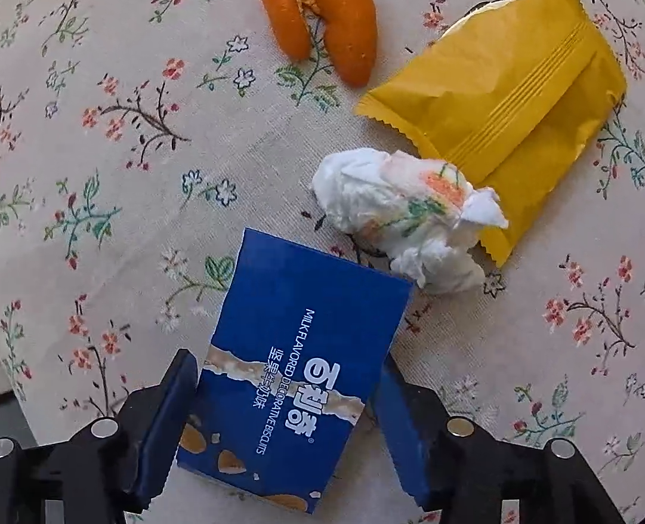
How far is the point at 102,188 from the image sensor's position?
5.19 inches

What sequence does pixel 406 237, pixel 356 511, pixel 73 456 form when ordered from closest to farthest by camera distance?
pixel 73 456, pixel 406 237, pixel 356 511

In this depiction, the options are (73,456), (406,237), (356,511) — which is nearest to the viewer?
(73,456)

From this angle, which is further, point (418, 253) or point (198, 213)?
point (198, 213)

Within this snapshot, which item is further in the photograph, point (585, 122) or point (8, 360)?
point (8, 360)

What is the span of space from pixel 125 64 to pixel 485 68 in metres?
0.151

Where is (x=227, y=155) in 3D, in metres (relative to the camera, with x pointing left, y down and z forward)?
(0.035, -0.040, 0.130)

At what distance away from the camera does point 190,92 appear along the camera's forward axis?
13.1cm

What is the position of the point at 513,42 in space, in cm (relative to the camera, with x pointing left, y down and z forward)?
(-7.6, -8.3, 10.9)

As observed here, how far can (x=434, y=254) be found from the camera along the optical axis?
101 mm

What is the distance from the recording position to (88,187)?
0.433ft

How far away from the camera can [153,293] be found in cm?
13.0

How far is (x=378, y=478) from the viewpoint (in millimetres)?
127

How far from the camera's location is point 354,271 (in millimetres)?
109

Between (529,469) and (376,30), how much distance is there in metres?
0.149

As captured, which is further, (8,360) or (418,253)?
(8,360)

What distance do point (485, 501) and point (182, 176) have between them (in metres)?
0.138

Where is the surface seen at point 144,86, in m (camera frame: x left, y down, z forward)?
(0.075, -0.076, 0.132)

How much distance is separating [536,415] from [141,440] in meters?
0.141

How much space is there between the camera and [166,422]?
0.081m

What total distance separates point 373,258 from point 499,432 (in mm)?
87

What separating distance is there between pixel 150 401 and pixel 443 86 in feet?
0.439

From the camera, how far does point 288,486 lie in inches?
4.27
